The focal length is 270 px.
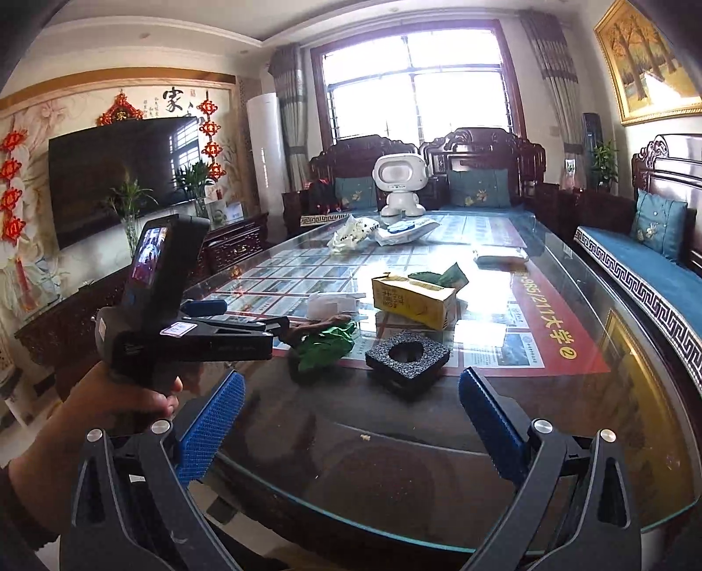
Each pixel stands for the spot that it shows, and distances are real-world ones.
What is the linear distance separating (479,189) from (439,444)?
213.3 cm

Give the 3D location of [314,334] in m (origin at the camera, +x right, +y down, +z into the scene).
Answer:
(-0.039, 0.044, 0.298)

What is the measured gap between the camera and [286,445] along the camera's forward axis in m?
0.20

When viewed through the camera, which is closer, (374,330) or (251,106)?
(374,330)

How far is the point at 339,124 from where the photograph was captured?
2.41 m

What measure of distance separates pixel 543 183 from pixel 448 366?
67.48 inches

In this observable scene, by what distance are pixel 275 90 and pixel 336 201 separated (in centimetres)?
153.3

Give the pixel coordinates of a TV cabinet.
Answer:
[66, 320]

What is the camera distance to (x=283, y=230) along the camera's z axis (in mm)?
2359

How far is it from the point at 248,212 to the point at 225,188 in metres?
0.37

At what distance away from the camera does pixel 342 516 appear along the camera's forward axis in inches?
5.42

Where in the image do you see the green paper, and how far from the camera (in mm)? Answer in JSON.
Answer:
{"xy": [327, 346], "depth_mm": 285}

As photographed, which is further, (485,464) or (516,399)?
(516,399)

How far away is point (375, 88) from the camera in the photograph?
6.893ft

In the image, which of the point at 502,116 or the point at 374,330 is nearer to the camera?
the point at 374,330

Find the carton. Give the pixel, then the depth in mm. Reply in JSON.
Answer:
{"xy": [415, 299], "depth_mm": 342}

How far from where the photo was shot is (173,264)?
0.15 meters

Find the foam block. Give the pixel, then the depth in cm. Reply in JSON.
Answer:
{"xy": [407, 356], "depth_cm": 28.1}

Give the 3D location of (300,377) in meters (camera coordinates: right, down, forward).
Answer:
(-0.054, 0.091, 0.284)

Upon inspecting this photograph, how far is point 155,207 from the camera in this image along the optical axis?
1.66m

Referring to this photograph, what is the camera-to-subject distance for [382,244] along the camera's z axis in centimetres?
71.5
